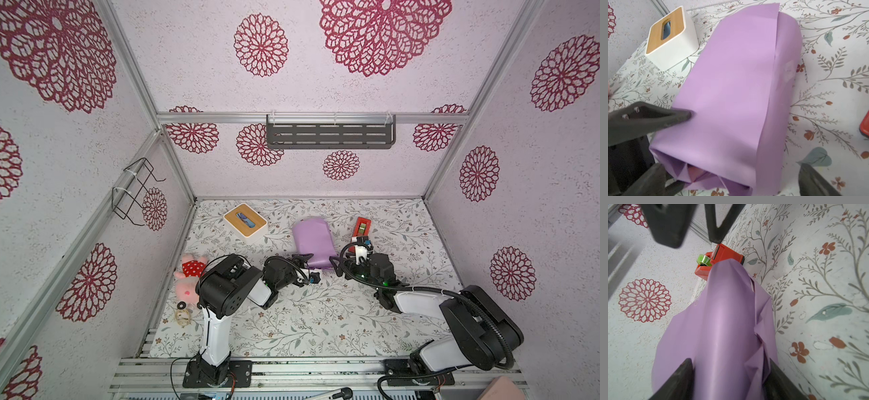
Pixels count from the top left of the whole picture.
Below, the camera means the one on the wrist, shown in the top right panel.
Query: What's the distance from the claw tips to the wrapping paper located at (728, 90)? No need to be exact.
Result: Roughly 10 cm
